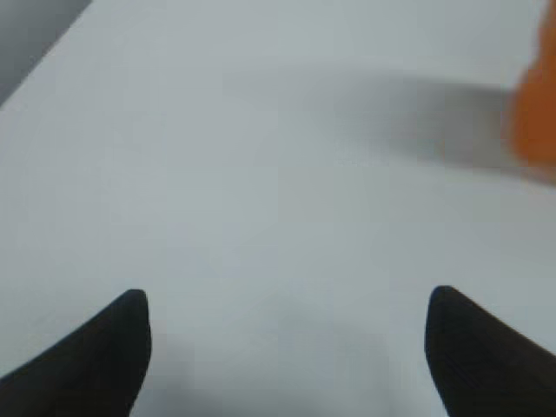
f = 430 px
1. How far into the scene is the surface at (186, 44), counting from the camera?
approximately 26.6 centimetres
2. How far into the scene is the surface at (429, 147), counting from the camera?
approximately 19.0 centimetres
3. How far into the scene is the surface at (304, 215), counting from the camera?
approximately 18.6 centimetres
